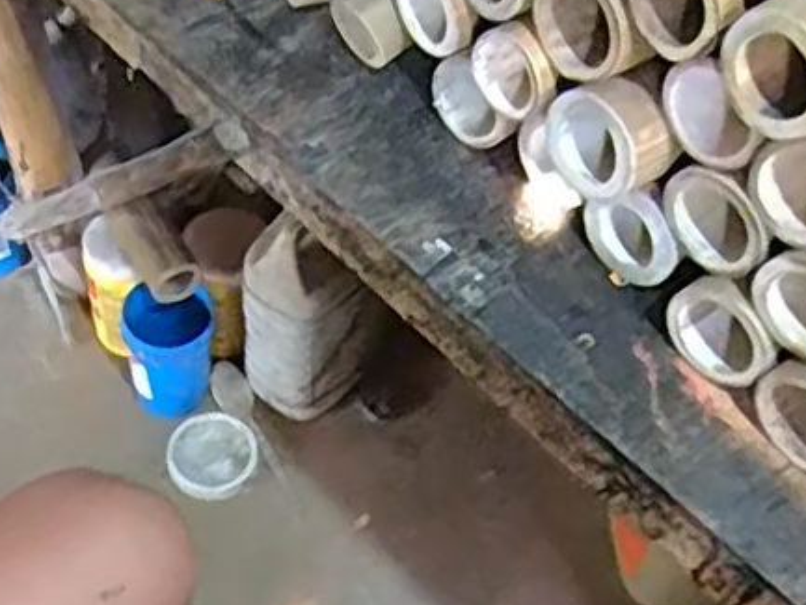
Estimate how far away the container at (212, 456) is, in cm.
109.8
